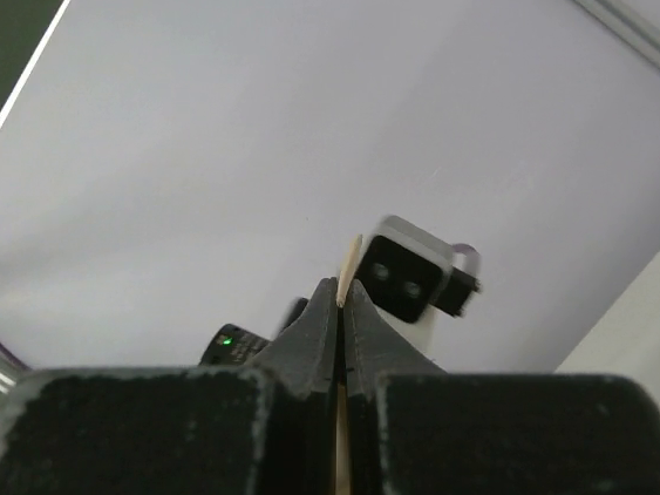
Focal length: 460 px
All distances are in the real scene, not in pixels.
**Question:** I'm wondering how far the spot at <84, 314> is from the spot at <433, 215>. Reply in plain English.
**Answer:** I'd say 23.1 inches.

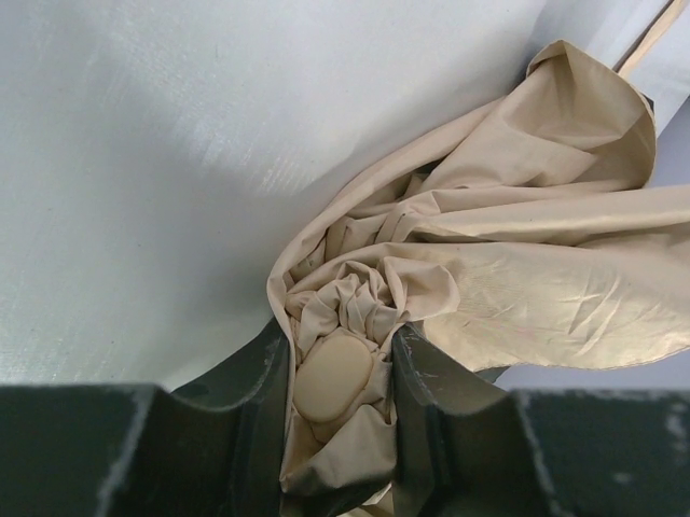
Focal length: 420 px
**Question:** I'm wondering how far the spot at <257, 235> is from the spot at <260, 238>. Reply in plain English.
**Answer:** I'd say 0.1 inches.

